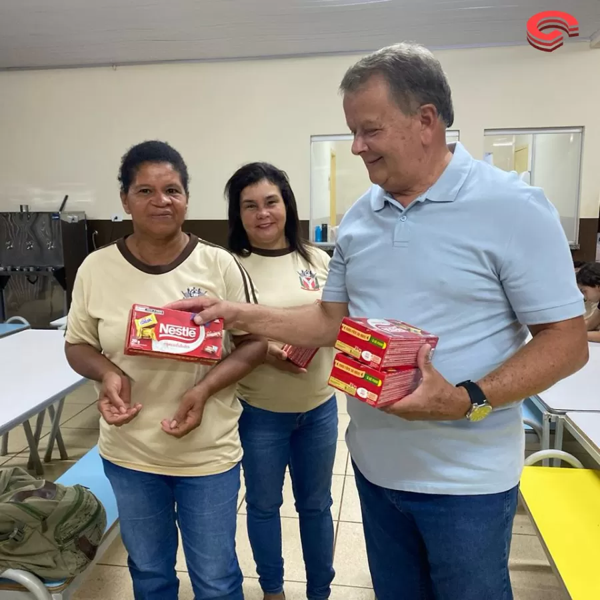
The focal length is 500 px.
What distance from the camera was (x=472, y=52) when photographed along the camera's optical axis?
5.16 m

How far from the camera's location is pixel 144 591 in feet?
4.63

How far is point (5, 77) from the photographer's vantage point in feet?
19.1

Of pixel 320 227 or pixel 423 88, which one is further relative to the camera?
pixel 320 227

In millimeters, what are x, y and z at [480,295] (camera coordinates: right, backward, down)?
(361, -1002, -10)

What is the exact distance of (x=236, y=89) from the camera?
5.55m

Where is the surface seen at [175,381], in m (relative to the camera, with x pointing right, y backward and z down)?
(-0.34, -1.35, 0.22)

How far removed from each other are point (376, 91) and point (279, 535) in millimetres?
1509

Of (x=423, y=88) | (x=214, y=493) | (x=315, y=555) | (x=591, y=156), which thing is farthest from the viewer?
(x=591, y=156)

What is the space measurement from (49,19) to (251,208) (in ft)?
13.3

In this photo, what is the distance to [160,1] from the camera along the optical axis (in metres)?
4.05

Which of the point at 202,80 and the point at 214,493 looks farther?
the point at 202,80

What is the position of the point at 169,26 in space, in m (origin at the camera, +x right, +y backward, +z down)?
(-1.20, -4.61, -2.52)

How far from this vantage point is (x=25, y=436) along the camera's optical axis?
340 centimetres

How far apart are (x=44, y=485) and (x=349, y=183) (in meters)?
5.43

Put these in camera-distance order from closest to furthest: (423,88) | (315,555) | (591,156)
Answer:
(423,88), (315,555), (591,156)

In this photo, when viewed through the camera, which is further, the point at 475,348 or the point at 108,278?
the point at 108,278

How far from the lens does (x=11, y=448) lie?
324 cm

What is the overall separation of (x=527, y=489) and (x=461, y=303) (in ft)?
3.87

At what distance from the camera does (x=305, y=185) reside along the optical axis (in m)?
5.62

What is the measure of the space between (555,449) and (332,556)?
1047mm

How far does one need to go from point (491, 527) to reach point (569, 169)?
5363 millimetres

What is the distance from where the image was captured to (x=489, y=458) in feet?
3.40
